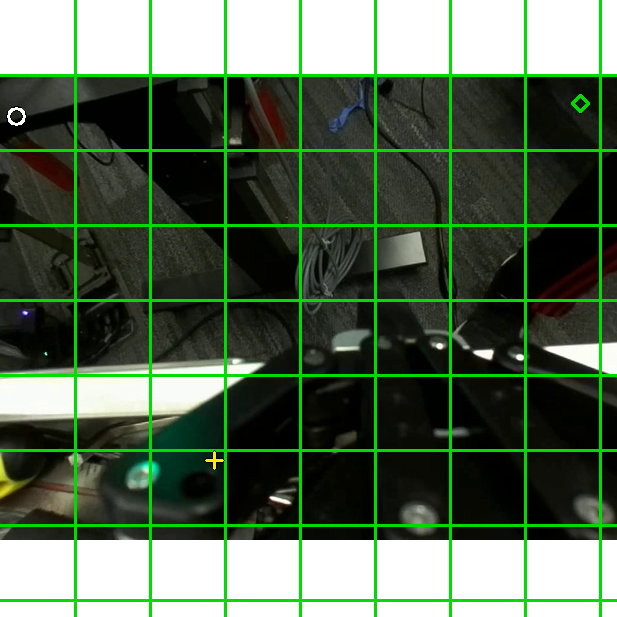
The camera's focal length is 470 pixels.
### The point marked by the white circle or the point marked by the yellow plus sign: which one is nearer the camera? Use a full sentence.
Of the point marked by the white circle and the point marked by the yellow plus sign, nearest the camera position is the point marked by the yellow plus sign.

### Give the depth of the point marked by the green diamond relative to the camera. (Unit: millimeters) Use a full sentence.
The estimated depth of the point marked by the green diamond from the camera is 1102 mm.

